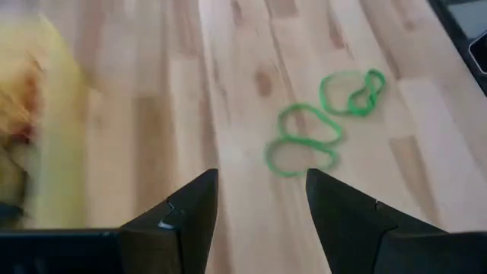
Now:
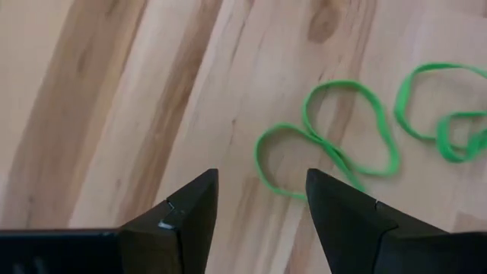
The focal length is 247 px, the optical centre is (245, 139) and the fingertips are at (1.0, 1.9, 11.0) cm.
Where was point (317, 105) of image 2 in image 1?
[284, 123]
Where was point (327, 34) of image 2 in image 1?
[270, 90]
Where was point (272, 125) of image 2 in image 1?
[267, 142]
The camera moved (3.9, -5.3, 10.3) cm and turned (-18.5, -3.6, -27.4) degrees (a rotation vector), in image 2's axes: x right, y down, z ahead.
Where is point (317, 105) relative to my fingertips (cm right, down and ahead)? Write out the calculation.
Same point in image 1: (284, 123)
Lens distortion: small
Without the rotation = (284, 123) rotated by (18.5, 3.6, 27.4) degrees = (326, 67)
Parallax in y = 67 − 105 = -38 px
Pixels from centre = 67 − 139 = -72 px
Depth = (focal length × move down − pixels from centre × move ahead) / parallax = (247 × (-5.3) − (-72) × 10.3) / (-38) = (-1309.1 − (-741.6)) / (-38) = -567.5 / (-38) = 14.9 cm
Right of the camera = (x − centre x) × depth / focal length = (317 − 245) × 14.9 / 247 = 4.3 cm
Down from the camera = (y − centre y) × depth / focal length = (105 − 139) × 14.9 / 247 = -2.1 cm
From the fingertips = (right, down, depth) − fingertips = (4.3, -2.1, 14.9) − (1.0, 1.9, 11.0) = (3.3, -4.0, 3.9) cm
Between the fingers? no
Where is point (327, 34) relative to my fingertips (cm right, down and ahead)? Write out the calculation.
Same point in image 1: (270, 90)
Lens distortion: small
Without the rotation = (270, 90) rotated by (18.5, 3.6, 27.4) degrees = (332, 25)
Parallax in y = 25 − 34 = -9 px, too small to triangulate
Depth ≈ 15.7 cm
Right of the camera = (x − centre x) × depth / focal length = (327 − 245) × 15.7 / 247 = 5.2 cm
Down from the camera = (y − centre y) × depth / focal length = (34 − 139) × 15.7 / 247 = -6.7 cm
From the fingertips = (right, down, depth) − fingertips = (5.2, -6.7, 15.7) − (1.0, 1.9, 11.0) = (4.2, -8.6, 4.7) cm
Between the fingers? no
